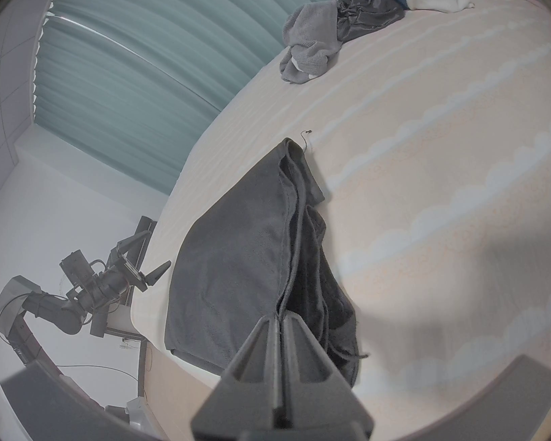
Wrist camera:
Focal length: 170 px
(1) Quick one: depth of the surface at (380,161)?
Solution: 0.122 m
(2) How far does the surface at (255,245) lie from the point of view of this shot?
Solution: 0.163 m
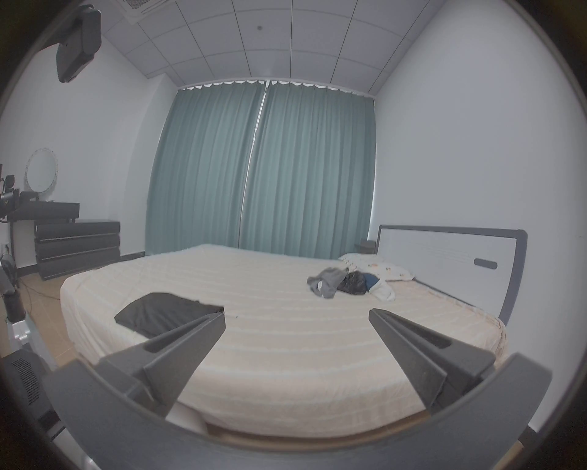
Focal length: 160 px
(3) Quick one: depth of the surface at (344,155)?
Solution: 1.921 m
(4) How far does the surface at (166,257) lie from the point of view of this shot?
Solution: 0.927 m
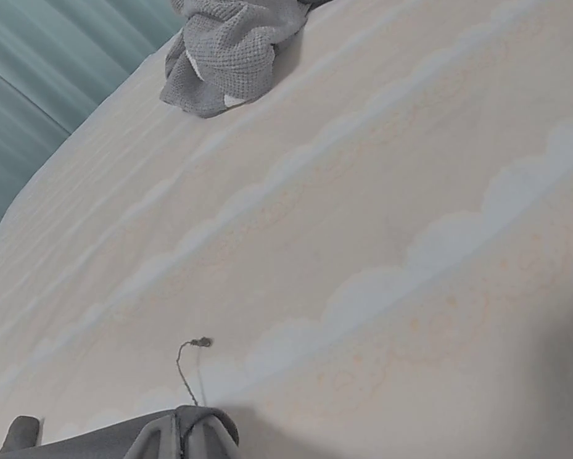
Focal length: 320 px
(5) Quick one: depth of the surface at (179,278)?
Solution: 0.141 m
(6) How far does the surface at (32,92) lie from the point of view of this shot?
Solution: 1.105 m
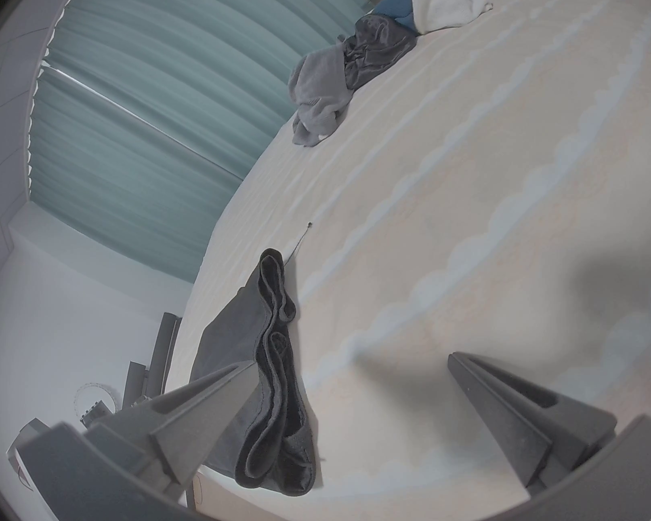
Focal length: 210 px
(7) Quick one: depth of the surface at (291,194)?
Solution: 0.334 m
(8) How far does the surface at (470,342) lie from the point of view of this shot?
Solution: 0.074 m
